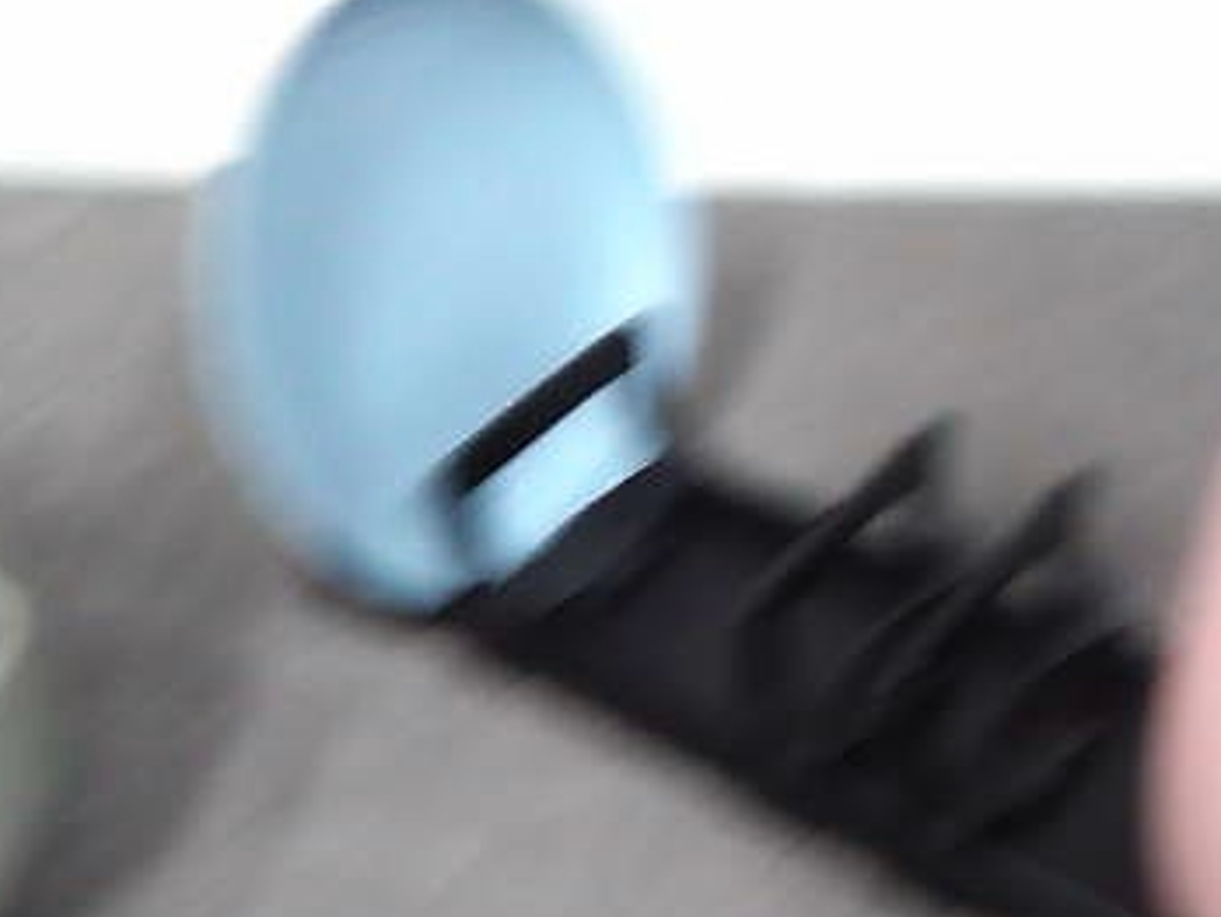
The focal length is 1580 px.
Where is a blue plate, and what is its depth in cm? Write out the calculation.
Position in the image: (449, 215)
Opposite edges: (277, 88), (604, 490)
Span in the image = √((604 - 277)² + (490 - 88)²) = 518 px
Actual span ≈ 17.5 cm
Distance = focal length × actual span / span in the image = 1580 × 17.5 / 518 = 53.4 cm
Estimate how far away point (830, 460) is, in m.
0.610
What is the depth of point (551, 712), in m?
0.521
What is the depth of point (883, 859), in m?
0.448
